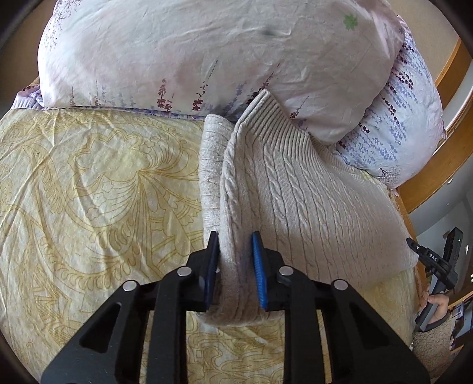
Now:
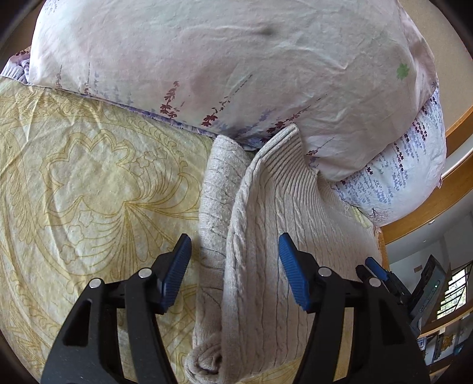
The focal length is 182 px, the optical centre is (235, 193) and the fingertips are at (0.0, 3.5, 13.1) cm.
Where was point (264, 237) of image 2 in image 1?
[255, 183]
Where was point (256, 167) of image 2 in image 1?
[239, 130]
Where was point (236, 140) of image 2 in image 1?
[224, 116]
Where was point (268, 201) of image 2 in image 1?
[257, 157]
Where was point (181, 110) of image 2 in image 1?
[173, 100]
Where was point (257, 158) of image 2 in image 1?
[239, 123]
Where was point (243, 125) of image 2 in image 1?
[226, 102]
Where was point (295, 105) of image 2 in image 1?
[260, 75]
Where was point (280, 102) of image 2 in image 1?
[247, 76]
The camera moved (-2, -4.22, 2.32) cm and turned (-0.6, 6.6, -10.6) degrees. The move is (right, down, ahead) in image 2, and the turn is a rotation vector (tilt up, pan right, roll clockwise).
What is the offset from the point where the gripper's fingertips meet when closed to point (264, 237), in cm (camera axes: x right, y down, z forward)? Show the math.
Match in image 1: (255, 183)
Lens distortion: small
Without the rotation = (255, 183) rotated by (0.6, -6.6, 10.6) degrees = (236, 183)
Disparity in y = 183 − 237 = -54 px
Pixels from centre = 183 − 193 = -10 px
Depth = (focal length × move down − pixels from centre × move ahead) ÷ disparity = (182 × (-4.22) − (-10) × 2.32) ÷ (-54) = (-768.04 − (-23.2)) ÷ (-54) = -744.84 ÷ (-54) = 13.8 cm
Right of the camera ≈ 2.3 cm
Down from the camera ≈ 3.5 cm
From the fingertips = (right, down, depth) − fingertips = (2.3, 3.5, 13.8) − (0.0, 3.5, 13.1) = (2.3, 0.0, 0.7) cm
Between the fingers? maybe
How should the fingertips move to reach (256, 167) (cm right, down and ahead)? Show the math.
Match in image 1: (239, 130)
Lens distortion: small
Without the rotation = (239, 130) rotated by (0.6, -6.6, 10.6) degrees = (230, 128)
Disparity in y = 128 − 167 = -39 px
Pixels from centre = 128 − 193 = -65 px
Depth = (focal length × move down − pixels from centre × move ahead) ÷ disparity = (182 × (-4.22) − (-65) × 2.32) ÷ (-39) = (-768.04 − (-150.8)) ÷ (-39) = -617.24 ÷ (-39) = 15.8 cm
Right of the camera = (x − centre x) × depth ÷ focal length = (256 − 235) × 15.8 ÷ 182 = 1.8 cm
Down from the camera = (y − centre y) × depth ÷ focal length = (167 − 193) × 15.8 ÷ 182 = -2.3 cm
From the fingertips = (right, down, depth) − fingertips = (1.8, -2.3, 15.8) − (0.0, 3.5, 13.1) = (1.8, -5.8, 2.7) cm
Between the fingers? no
